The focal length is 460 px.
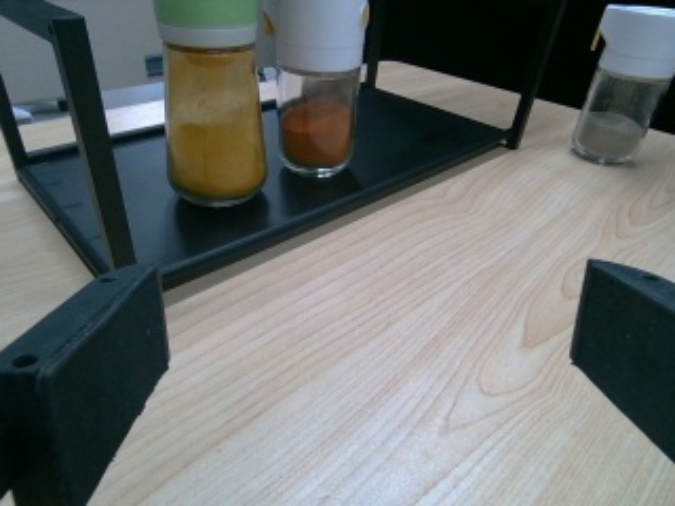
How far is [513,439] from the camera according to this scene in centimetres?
19.6

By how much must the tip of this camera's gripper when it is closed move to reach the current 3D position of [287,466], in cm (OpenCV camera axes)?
(-2.5, 7.6, 6.4)

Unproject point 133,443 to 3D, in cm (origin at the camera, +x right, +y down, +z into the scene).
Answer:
(-8.2, 7.7, 18.2)

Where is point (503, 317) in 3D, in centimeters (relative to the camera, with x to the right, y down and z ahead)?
(9.3, 3.6, 26.2)

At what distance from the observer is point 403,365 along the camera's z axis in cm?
22.7

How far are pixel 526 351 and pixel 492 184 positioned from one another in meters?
0.209

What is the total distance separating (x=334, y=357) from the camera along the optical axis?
0.228 metres

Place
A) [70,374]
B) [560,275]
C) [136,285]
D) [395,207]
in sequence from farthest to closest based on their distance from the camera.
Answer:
[395,207]
[560,275]
[136,285]
[70,374]

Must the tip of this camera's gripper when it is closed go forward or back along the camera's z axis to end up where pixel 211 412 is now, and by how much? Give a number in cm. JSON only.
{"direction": "forward", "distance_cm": 8.3}

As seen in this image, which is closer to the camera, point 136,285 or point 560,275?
point 136,285

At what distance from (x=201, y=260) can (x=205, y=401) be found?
0.094 meters

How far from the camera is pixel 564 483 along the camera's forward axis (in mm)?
181

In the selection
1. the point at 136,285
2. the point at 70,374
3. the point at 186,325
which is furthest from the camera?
the point at 186,325

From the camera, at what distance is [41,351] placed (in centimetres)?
6.0

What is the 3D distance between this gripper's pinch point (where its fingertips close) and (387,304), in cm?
15.5

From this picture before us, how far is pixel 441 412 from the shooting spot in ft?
0.674

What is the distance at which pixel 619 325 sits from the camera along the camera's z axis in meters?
0.089

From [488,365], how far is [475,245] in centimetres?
11.5

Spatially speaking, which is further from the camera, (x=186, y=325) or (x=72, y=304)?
(x=186, y=325)

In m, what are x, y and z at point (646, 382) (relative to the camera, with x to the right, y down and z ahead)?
(0.055, 0.023, 0.083)

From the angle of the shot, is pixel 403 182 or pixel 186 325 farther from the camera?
pixel 403 182

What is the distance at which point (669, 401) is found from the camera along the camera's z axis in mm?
78

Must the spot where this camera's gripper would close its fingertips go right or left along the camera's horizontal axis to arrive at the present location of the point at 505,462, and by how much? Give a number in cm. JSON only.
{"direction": "right", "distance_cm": 6.2}

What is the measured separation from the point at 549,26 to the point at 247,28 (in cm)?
28.4

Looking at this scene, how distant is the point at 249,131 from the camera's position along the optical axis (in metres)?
0.294

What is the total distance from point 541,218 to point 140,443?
31.9 centimetres

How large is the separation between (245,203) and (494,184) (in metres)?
0.224
